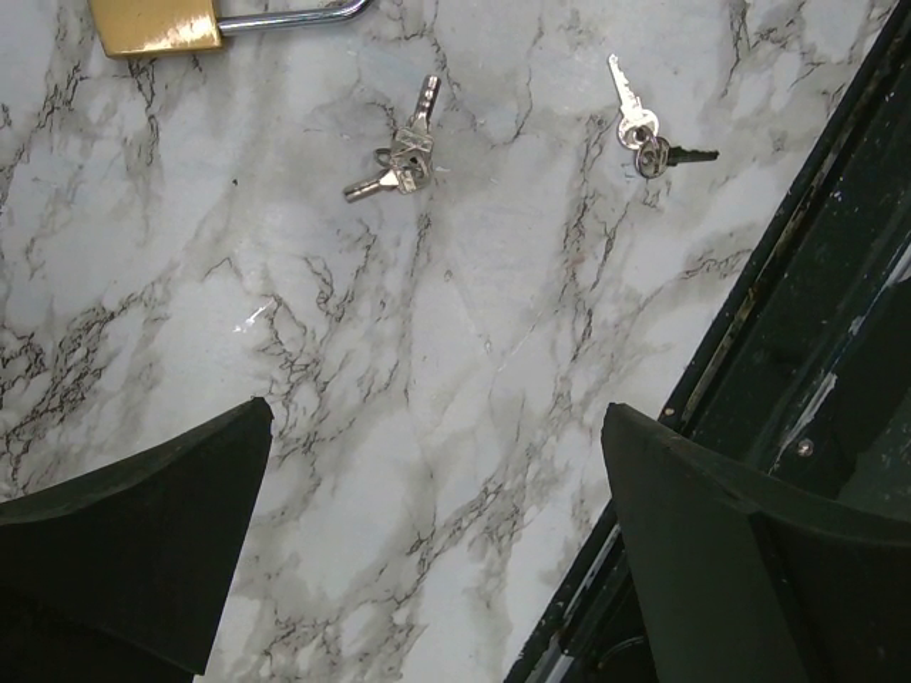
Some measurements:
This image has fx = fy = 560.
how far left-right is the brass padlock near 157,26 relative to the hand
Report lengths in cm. Roughly 11.2cm left.
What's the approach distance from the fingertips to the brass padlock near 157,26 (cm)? 15.3cm more.
